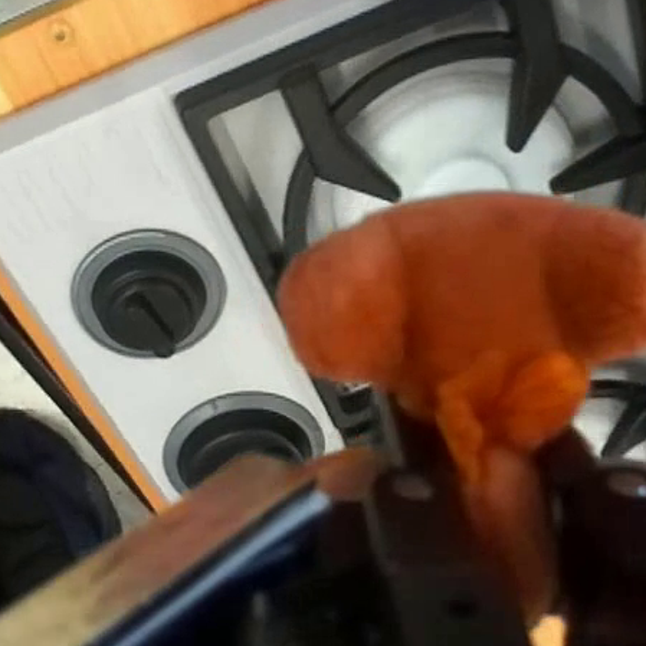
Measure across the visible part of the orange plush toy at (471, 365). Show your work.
True size: about 4.6 cm
Edges: (282, 280), (574, 412)
Apparent size = sqrt((574 - 282)^2 + (412 - 280)^2) = 320 px
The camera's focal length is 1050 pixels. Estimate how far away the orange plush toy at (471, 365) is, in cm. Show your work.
Depth = focal length * true size / apparent size = 1050 * 4.6 / 320 = 15.1 cm
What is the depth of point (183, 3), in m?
0.30
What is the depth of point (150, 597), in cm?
10.3
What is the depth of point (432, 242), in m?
0.15
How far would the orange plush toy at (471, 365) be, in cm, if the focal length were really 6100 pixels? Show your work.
Depth = focal length * true size / apparent size = 6100 * 4.6 / 320 = 87.7 cm
